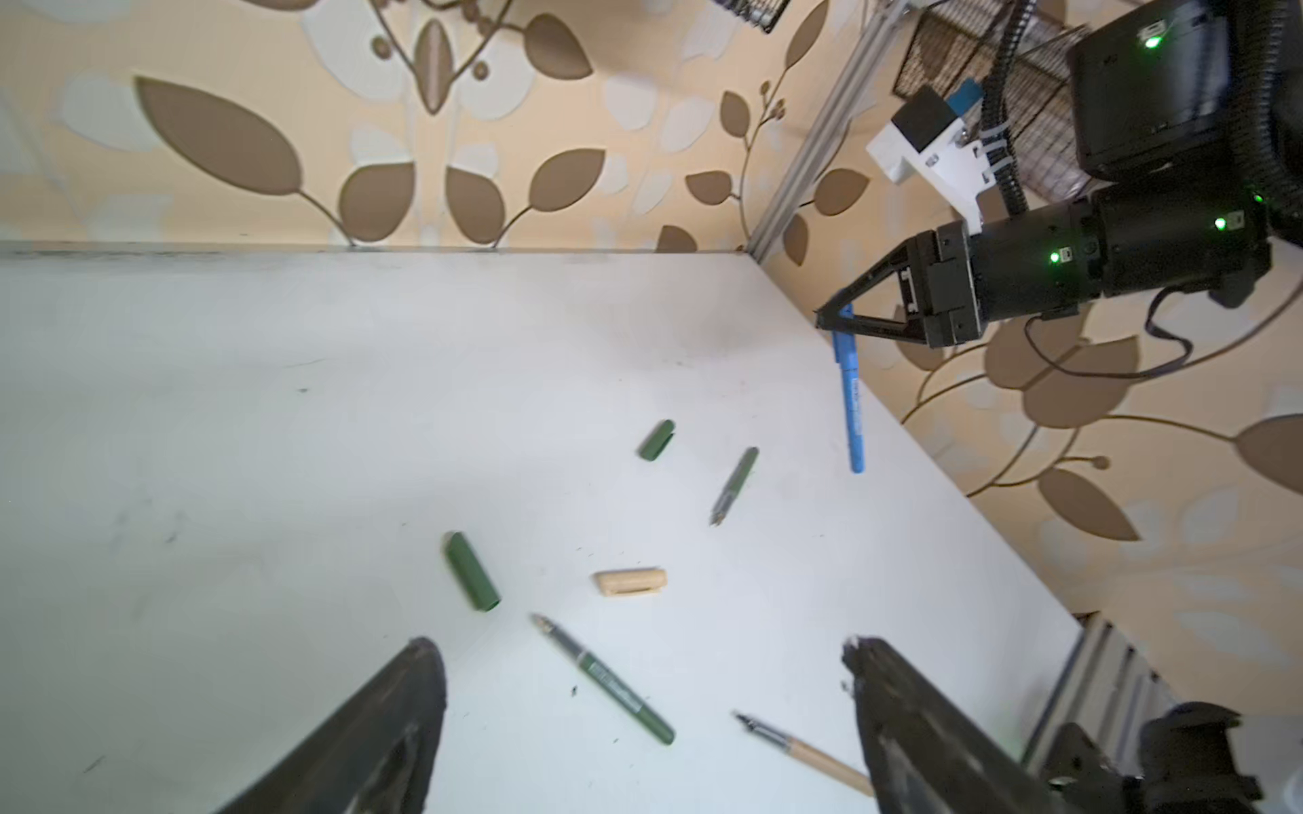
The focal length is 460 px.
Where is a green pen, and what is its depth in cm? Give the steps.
Position in the image: (577, 651)
Edge pixels: (534, 614), (673, 739)
Size in pixels = √((673 − 534)² + (739 − 614)²) = 187 px
Real size ≈ 12.6 cm
Depth = focal length × real size / size in pixels = 460 × 12.6 / 187 = 31.0 cm
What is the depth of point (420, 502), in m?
0.353
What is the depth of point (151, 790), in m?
0.221
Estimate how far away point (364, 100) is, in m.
0.428
